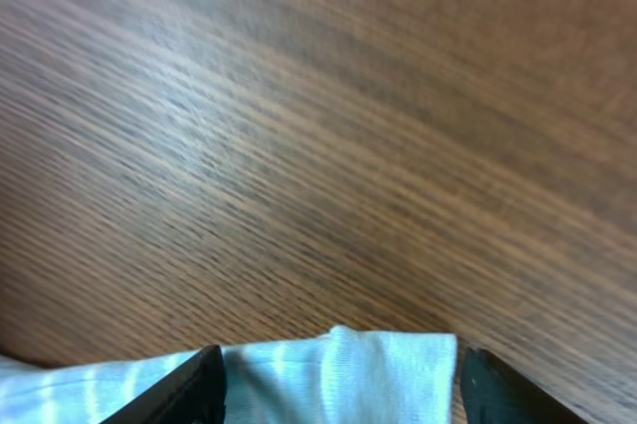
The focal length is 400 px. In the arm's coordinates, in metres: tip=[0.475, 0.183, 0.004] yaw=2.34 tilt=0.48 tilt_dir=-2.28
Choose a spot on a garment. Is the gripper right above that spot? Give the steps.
Garment: pixel (344, 386)
Spot straight below the gripper: (354, 354)
Gap right in the image ≈ -0.003 m
Gap up in the image ≈ -0.009 m
Image right, in the arm's axes = (cos(yaw), sin(yaw)) = (cos(2.34), sin(2.34)) = (-0.696, 0.718)
Image up, in the arm's axes = (-sin(yaw), cos(yaw)) = (-0.718, -0.696)
Move = gap right · image right + gap up · image up = -0.003 · (-0.696, 0.718) + (-0.009) · (-0.718, -0.696) = (0.009, 0.004) m
Target = tip + move = (0.475, 0.183) + (0.009, 0.004) = (0.484, 0.187) m
Length of the move = √(0.009² + 0.004²) = 0.010 m
Lined up (within 0.02 m)? 0.010 < 0.02, so yes
